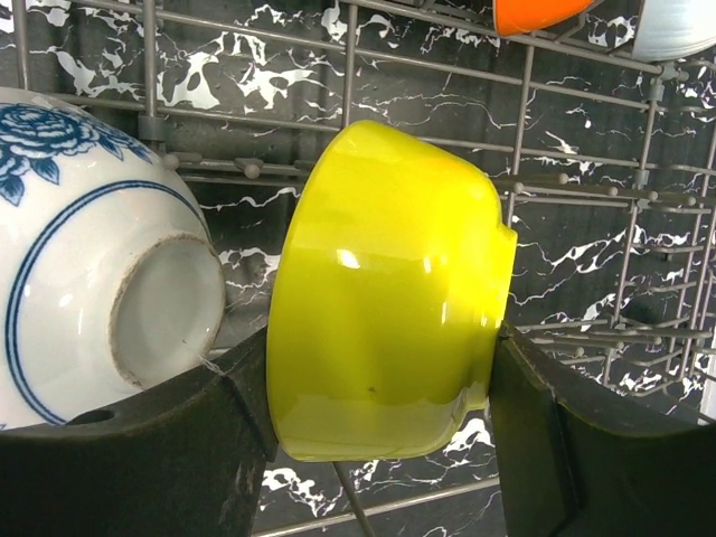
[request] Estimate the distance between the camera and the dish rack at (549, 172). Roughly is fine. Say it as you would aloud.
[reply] Thirty-five centimetres
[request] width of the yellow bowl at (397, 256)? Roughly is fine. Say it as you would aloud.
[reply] Six centimetres
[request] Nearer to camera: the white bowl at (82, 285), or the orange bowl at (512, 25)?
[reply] The white bowl
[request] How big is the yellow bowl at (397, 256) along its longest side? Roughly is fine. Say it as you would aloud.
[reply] Nine centimetres
